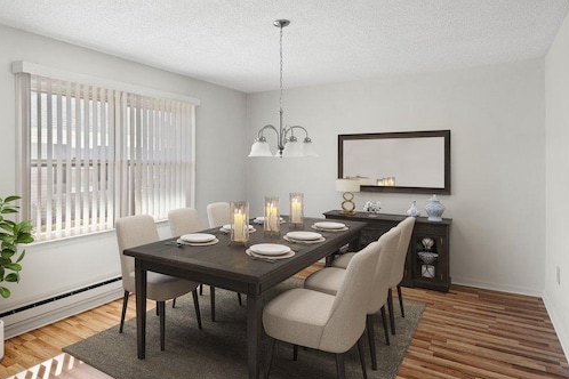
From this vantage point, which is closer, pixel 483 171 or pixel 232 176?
pixel 483 171

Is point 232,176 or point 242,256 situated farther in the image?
point 232,176

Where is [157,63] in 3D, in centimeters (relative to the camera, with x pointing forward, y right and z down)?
(408, -136, -134)

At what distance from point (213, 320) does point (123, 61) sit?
272 centimetres

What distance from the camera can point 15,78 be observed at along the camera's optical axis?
9.82ft

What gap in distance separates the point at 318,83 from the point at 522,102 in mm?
2332

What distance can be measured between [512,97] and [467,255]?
68.6 inches

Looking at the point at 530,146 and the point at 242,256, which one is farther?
the point at 530,146

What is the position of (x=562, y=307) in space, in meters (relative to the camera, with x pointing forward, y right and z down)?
(3.01, 2.16, 0.92)

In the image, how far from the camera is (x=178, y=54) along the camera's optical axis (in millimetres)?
3777

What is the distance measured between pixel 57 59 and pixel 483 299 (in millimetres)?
4620

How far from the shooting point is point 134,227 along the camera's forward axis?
298cm

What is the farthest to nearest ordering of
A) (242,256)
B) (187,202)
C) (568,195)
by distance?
1. (187,202)
2. (568,195)
3. (242,256)

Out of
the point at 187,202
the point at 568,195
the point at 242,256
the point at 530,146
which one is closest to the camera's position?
the point at 242,256

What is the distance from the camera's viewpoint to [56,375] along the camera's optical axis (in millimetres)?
2361

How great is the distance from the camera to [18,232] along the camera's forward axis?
259 centimetres

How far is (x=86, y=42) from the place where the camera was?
11.1 ft

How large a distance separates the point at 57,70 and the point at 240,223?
6.81 feet

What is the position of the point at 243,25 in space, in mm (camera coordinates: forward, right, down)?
(3040, -322, -1279)

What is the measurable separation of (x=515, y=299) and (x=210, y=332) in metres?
3.09

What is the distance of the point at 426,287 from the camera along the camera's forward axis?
4181 mm

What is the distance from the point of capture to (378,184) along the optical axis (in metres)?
4.84

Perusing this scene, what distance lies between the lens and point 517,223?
413cm
